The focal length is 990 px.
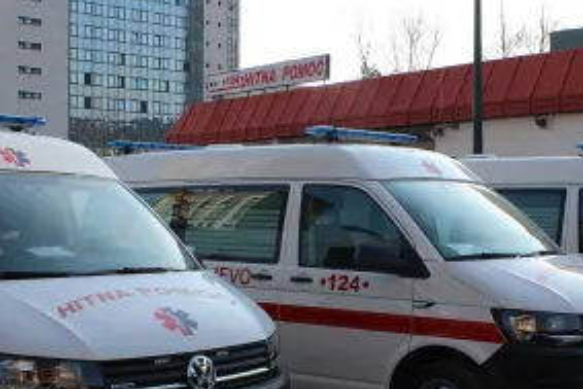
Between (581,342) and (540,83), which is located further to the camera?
(540,83)

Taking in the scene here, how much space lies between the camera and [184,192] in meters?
8.36

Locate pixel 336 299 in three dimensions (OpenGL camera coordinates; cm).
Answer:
(32, -75, -701)

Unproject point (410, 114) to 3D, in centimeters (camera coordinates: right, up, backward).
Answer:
(263, 177, -2167)

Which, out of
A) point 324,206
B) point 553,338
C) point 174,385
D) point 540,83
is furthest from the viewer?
point 540,83

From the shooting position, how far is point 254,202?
7.76 m

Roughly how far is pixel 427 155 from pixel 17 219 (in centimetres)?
345

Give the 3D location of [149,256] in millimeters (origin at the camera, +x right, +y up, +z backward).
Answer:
(-781, -344, -5553)

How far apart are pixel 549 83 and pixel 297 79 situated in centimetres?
940

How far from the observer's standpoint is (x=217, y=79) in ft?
103

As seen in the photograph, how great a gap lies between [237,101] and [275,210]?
19.1 metres

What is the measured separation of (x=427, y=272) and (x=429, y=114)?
15084 millimetres

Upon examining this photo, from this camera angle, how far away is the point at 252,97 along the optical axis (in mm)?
26338

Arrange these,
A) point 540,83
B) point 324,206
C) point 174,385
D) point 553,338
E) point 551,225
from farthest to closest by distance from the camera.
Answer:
point 540,83
point 551,225
point 324,206
point 553,338
point 174,385

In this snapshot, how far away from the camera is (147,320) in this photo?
468 cm

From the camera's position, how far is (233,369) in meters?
4.81

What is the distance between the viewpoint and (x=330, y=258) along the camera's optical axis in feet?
23.4

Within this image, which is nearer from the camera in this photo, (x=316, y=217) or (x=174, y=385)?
(x=174, y=385)

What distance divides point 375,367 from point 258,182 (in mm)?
1835

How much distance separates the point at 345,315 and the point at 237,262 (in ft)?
3.87

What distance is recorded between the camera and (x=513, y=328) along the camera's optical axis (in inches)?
240

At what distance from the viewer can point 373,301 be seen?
679 centimetres
